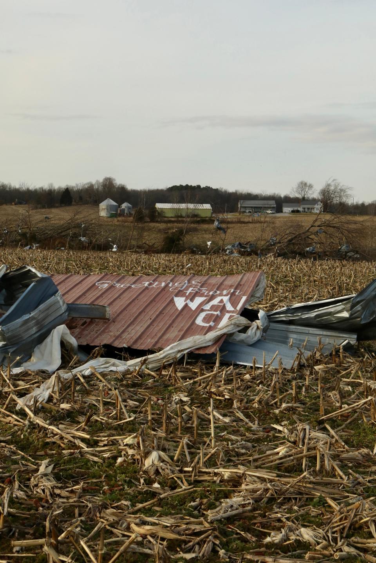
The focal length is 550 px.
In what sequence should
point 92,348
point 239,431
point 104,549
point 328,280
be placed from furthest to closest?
point 328,280 > point 92,348 > point 239,431 > point 104,549

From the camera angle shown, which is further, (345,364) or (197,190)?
(197,190)

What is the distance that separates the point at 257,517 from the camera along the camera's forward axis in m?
3.98

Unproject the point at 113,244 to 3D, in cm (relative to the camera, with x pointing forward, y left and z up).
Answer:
(3136, 422, 212)

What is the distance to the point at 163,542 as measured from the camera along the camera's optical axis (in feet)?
12.0

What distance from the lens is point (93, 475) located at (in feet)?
15.2

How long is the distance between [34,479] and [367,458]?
2.84 meters

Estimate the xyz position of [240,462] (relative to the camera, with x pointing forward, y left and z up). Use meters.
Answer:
(4.75, -0.45, -1.56)

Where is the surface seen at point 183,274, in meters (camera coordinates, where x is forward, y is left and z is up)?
(17.64, 0.16, 0.23)

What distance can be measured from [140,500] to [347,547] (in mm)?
1526

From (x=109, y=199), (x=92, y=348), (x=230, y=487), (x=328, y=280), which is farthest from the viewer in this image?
(x=109, y=199)

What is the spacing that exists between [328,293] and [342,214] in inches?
743

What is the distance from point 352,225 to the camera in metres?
29.3

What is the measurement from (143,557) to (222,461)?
52.5 inches

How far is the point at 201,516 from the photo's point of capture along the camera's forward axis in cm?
400

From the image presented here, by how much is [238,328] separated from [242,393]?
1.58m

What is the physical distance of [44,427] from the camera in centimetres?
549

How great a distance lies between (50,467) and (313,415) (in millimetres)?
2769

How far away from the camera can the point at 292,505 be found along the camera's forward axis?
13.4ft

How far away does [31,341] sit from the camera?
7.45 m

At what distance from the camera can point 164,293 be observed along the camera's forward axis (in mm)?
9703

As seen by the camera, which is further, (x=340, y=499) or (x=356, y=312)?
(x=356, y=312)

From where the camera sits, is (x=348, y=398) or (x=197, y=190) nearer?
(x=348, y=398)
